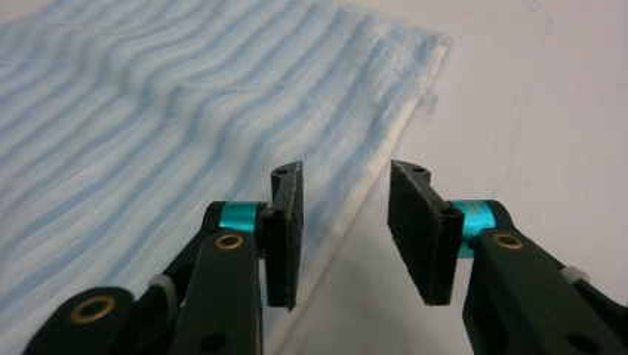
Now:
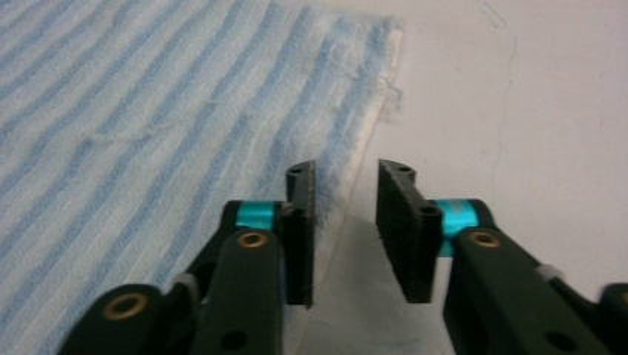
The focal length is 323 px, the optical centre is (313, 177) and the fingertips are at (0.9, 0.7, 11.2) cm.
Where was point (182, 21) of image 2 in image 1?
[266, 17]
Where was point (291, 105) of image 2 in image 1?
[342, 97]
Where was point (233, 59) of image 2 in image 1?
[302, 52]
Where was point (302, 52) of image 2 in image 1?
[359, 50]
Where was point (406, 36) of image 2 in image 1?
[450, 51]
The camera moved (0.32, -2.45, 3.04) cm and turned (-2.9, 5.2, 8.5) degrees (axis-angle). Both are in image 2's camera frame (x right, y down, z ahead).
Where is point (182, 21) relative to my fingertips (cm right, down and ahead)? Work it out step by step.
Same point in image 1: (266, 17)
Lens distortion: small
Without the rotation = (266, 17) rotated by (2.9, -5.2, -8.5) degrees = (208, 4)
Disparity in x = 208 − 182 = 26 px
Pixels from centre = 208 − 313 = -105 px
Depth = (focal length × move right − pixels from centre × move ahead) ÷ disparity = (323 × 0.32 − (-105) × 3.04) ÷ 26 = (103.36 − (-319.2)) ÷ 26 = 422.56 ÷ 26 = 16.3 cm
Right of the camera = (x − centre x) × depth ÷ focal length = (182 − 313) × 16.3 ÷ 323 = -6.6 cm
Down from the camera = (y − centre y) × depth ÷ focal length = (21 − 177) × 16.3 ÷ 323 = -7.9 cm
Offset = (right, down, depth) − fingertips = (-6.6, -7.9, 16.3) − (0.9, 0.7, 11.2) = (-7.5, -8.6, 5.1) cm
Is that point where the fingertips would close? no
